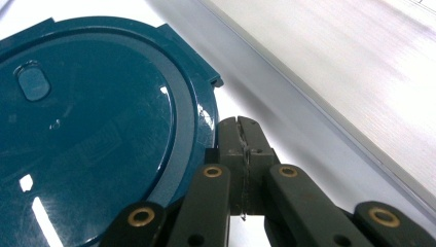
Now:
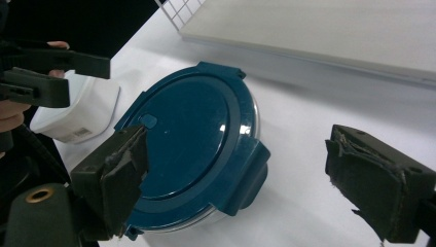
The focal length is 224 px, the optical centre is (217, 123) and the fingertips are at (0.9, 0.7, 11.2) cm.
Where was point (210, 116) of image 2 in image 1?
[139, 139]
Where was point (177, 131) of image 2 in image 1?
[75, 129]
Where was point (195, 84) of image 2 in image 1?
[140, 60]
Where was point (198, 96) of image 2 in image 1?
[137, 85]
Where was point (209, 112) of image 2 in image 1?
[141, 129]
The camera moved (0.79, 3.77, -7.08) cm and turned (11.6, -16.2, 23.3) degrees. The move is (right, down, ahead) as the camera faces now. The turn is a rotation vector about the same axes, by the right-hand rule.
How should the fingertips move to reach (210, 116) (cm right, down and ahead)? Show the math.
Same point in image 1: (139, 139)
Lens distortion: small
With the camera's turn undone = (139, 139) rotated by (-11.6, 16.2, -23.3) degrees = (223, 200)
Parallax in y = 200 - 116 = 84 px
Pixels from centre = 200 - 123 = 77 px
Depth = (focal length × move down - pixels from centre × move ahead) / parallax = (224 × 3.77 - 77 × (-7.08)) / 84 = (844.48 - (-545.16)) / 84 = 1389.64 / 84 = 16.5 cm
Right of the camera = (x - centre x) × depth / focal length = (210 - 217) × 16.5 / 224 = -0.5 cm
Down from the camera = (y - centre y) × depth / focal length = (116 - 123) × 16.5 / 224 = -0.5 cm
Offset = (right, down, depth) - fingertips = (-0.5, -0.5, 16.5) - (0.9, 0.7, 11.2) = (-1.4, -1.2, 5.3) cm
Between the fingers? no
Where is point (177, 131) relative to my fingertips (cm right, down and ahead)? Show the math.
Same point in image 1: (75, 129)
Lens distortion: small
With the camera's turn undone = (75, 129) rotated by (-11.6, 16.2, -23.3) degrees = (167, 211)
Parallax in y = 211 - 131 = 80 px
Pixels from centre = 211 - 123 = 88 px
Depth = (focal length × move down - pixels from centre × move ahead) / parallax = (224 × 3.77 - 88 × (-7.08)) / 80 = (844.48 - (-623.04)) / 80 = 1467.52 / 80 = 18.3 cm
Right of the camera = (x - centre x) × depth / focal length = (177 - 217) × 18.3 / 224 = -3.3 cm
Down from the camera = (y - centre y) × depth / focal length = (131 - 123) × 18.3 / 224 = 0.7 cm
Offset = (right, down, depth) - fingertips = (-3.3, 0.7, 18.3) - (0.9, 0.7, 11.2) = (-4.2, 0.0, 7.1) cm
Between the fingers? no
